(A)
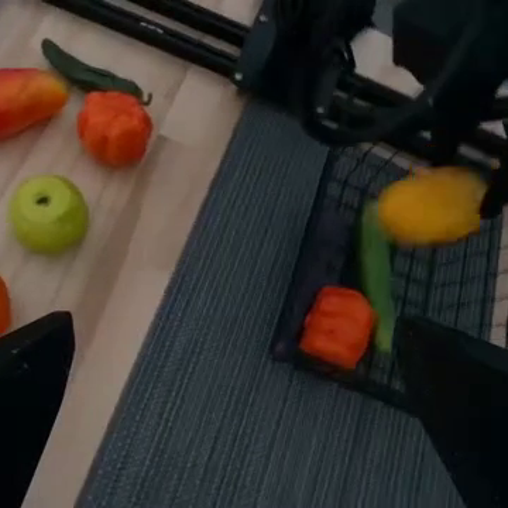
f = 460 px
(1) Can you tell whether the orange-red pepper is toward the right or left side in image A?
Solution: Right
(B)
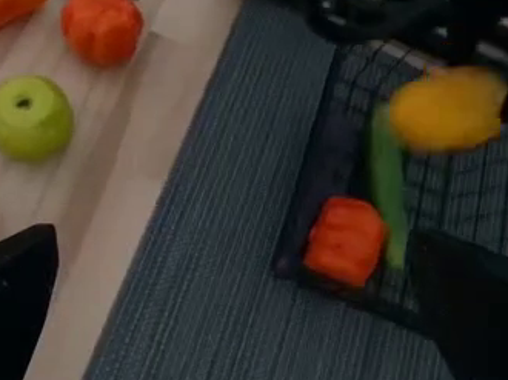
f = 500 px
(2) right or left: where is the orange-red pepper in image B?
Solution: Right
